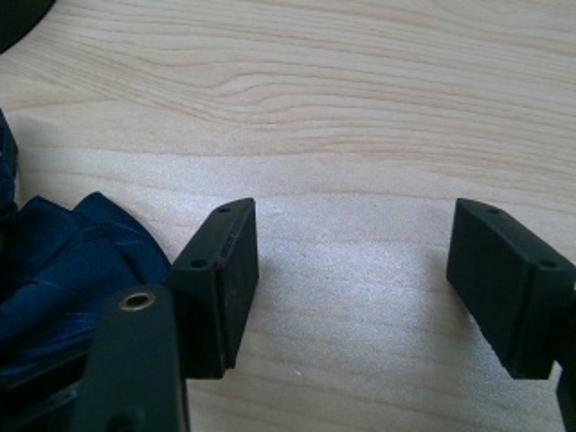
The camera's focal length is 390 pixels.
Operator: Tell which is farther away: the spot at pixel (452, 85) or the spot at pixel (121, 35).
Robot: The spot at pixel (121, 35), I'd say.
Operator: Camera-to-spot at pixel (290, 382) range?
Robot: About 3.9 in.
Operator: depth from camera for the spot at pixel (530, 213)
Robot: Somewhere near 4.6 in.
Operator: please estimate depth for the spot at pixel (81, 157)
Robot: It's roughly 5.3 in from the lens.
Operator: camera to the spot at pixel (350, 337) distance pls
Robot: It's about 4.1 in away.
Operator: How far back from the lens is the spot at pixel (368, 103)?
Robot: The depth is 5.5 in.
